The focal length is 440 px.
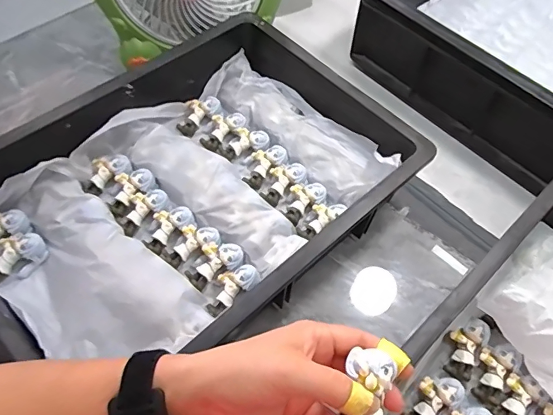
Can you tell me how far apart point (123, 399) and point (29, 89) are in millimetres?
580

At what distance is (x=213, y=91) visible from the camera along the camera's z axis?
601 mm

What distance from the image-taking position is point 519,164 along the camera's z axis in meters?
0.55

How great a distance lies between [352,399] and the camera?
0.24 m

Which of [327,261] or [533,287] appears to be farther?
[327,261]

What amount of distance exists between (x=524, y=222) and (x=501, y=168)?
16.7cm

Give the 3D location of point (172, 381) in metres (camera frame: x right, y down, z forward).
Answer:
(-0.062, 0.104, 0.260)

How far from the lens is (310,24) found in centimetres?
72.8

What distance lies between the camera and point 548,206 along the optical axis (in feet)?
1.41

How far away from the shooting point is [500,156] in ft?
1.86

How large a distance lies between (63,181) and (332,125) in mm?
321

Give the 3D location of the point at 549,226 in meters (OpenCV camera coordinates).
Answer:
(0.298, 0.021, 0.471)

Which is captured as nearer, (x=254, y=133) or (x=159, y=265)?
(x=159, y=265)

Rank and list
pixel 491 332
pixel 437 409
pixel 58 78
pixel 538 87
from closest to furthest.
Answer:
1. pixel 437 409
2. pixel 491 332
3. pixel 538 87
4. pixel 58 78

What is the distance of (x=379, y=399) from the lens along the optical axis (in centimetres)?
25.8

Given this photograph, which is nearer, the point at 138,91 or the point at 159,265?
the point at 159,265

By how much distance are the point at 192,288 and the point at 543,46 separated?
60.7cm

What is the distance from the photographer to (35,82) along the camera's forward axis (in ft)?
2.33

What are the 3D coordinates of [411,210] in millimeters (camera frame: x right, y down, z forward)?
(165, 5, 534)

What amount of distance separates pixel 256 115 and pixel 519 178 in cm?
34.4

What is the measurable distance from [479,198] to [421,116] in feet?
0.47

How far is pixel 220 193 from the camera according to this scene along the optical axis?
508 mm

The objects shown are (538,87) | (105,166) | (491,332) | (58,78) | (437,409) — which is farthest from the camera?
(58,78)
